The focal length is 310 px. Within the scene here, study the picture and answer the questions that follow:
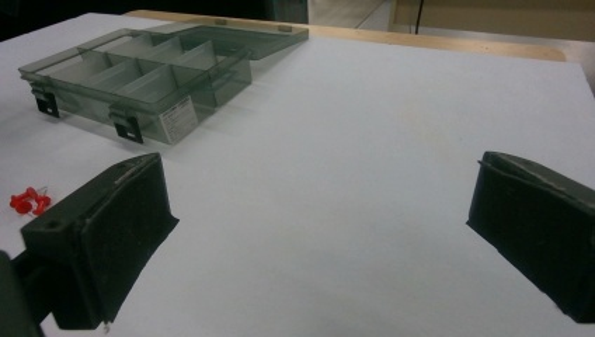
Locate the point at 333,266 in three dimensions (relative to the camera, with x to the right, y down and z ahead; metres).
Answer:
(0.021, 0.054, 0.171)

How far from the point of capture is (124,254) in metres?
0.07

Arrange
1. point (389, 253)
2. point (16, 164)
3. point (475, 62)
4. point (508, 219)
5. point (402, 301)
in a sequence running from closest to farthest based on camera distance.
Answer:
point (508, 219) < point (402, 301) < point (389, 253) < point (16, 164) < point (475, 62)

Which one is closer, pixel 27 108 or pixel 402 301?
pixel 402 301

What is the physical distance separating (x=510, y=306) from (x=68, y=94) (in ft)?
1.24

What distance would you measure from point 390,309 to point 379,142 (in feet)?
0.44

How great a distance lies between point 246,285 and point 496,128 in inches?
9.07

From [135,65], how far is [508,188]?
1.118ft

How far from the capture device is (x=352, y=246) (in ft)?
0.59

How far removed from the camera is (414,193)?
0.21 m

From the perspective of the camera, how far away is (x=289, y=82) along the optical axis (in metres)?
0.34

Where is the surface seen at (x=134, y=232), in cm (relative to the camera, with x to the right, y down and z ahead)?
(-3.7, 1.4, 6.9)

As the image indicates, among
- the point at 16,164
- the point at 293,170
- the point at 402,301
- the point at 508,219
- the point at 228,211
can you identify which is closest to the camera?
the point at 508,219

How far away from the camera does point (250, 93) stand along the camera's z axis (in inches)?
12.81

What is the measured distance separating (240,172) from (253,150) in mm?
26

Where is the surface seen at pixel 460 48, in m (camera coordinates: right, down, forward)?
(0.223, -0.164, 0.410)

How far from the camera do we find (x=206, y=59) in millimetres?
327

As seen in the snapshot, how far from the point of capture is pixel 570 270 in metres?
0.06

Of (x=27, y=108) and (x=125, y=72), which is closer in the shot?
(x=125, y=72)

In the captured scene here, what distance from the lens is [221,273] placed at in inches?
6.81

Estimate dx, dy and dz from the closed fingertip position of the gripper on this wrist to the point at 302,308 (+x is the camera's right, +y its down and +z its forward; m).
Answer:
(-0.006, 0.063, 0.043)

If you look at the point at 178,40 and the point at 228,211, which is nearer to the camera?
the point at 228,211

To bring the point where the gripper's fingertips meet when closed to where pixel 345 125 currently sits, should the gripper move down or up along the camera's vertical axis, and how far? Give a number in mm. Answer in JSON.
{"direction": "up", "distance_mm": 47}

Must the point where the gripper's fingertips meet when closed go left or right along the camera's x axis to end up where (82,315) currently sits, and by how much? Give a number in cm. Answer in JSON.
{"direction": "left", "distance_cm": 5.1}

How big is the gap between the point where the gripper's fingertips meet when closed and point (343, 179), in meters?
0.11

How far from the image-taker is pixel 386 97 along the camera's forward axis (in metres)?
0.30

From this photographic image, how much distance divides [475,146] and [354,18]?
281.2cm
